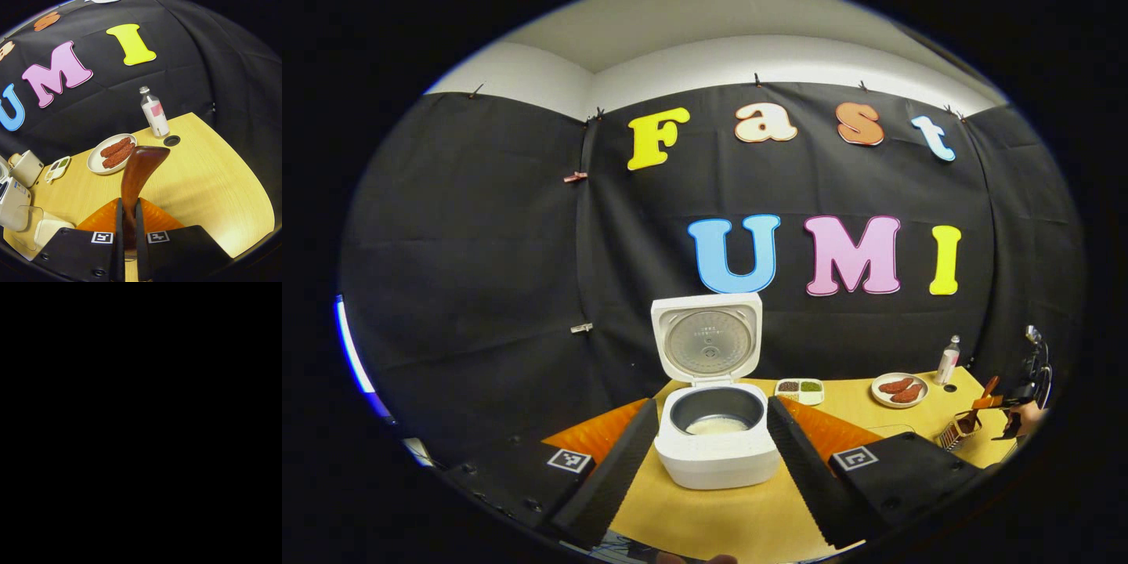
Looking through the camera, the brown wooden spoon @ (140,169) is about 0.098 meters away.
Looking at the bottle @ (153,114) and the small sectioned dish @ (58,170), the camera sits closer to the bottle.
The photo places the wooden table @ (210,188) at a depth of 0.204 meters.
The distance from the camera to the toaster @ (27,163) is 0.486 meters.
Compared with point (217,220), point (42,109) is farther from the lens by 0.372 meters.
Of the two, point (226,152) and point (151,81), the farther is point (151,81).
